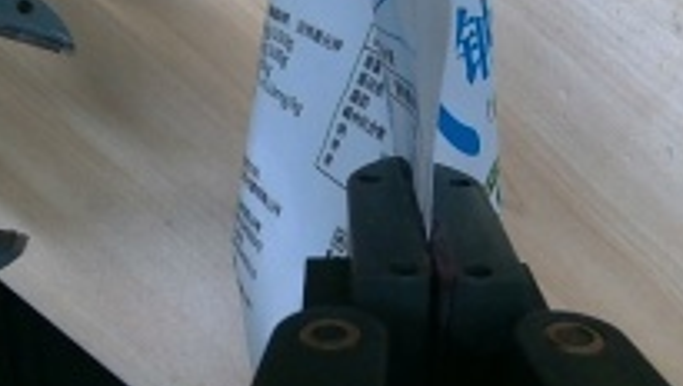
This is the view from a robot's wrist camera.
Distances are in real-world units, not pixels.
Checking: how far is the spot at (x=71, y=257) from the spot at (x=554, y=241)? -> 16.4 cm
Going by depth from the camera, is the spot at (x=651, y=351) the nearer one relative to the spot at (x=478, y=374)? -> no
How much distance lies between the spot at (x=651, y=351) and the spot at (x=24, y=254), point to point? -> 21.7 cm
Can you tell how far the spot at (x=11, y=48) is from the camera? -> 24.0 cm
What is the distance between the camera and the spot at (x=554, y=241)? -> 24.5 cm
